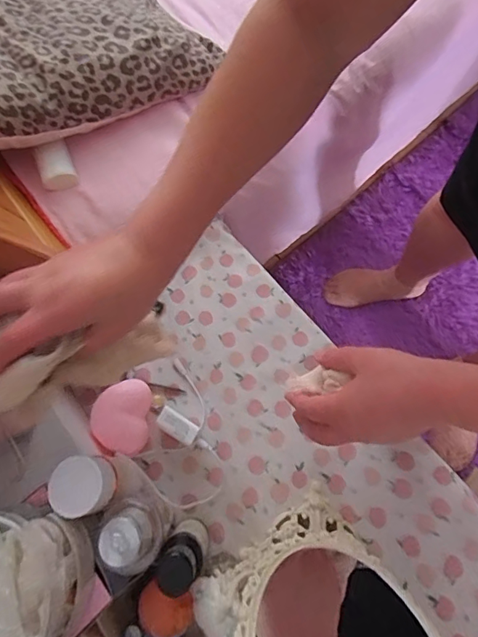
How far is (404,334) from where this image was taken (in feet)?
3.464

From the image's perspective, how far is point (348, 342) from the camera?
105.8 cm

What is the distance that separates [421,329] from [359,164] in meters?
0.406

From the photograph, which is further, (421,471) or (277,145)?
(421,471)

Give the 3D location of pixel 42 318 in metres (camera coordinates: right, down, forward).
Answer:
(-0.139, -0.003, 0.313)

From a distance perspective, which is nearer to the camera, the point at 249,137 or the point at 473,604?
the point at 249,137

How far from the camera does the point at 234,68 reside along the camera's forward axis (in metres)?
0.286

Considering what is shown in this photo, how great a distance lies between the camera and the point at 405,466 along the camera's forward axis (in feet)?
1.785

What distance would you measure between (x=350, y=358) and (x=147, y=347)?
182mm

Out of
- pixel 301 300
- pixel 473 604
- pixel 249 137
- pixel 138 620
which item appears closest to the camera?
pixel 249 137

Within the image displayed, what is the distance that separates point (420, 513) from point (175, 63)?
63.6 cm

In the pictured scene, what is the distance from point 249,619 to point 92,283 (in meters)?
0.239

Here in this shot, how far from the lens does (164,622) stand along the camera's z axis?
0.438 metres

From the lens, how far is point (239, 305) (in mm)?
584

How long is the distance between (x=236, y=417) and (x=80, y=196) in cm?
34.2

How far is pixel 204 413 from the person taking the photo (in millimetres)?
552

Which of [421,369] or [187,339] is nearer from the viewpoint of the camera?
[421,369]

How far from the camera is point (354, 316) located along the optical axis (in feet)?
3.522

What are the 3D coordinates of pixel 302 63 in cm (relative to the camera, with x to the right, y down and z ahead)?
(4.6, -18.2, 28.6)

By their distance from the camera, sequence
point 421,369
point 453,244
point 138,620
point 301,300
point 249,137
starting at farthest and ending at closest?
1. point 301,300
2. point 453,244
3. point 138,620
4. point 421,369
5. point 249,137

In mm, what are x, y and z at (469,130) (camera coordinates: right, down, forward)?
(654, -538, 1187)

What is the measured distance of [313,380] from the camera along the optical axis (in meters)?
0.479

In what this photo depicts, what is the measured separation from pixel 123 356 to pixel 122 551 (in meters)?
0.139
